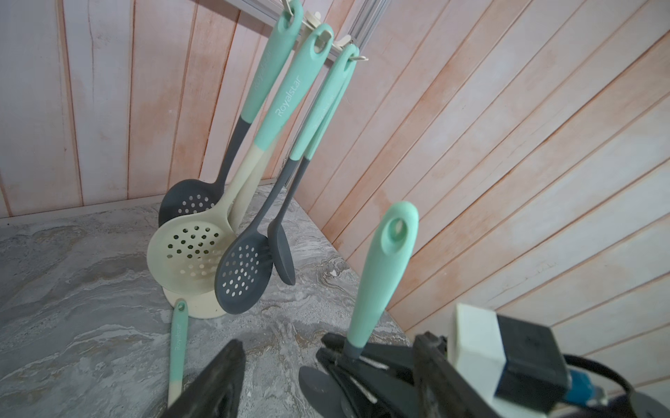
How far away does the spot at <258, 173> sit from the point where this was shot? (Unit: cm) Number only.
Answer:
25.6
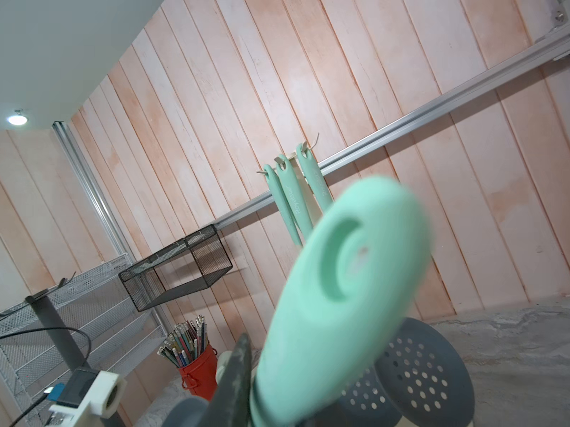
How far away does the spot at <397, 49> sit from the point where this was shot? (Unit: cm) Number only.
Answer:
45.7
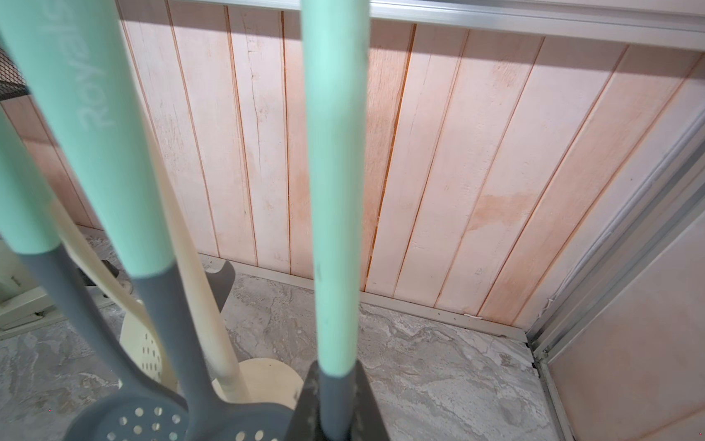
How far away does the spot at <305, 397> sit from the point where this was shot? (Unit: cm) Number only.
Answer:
7.5
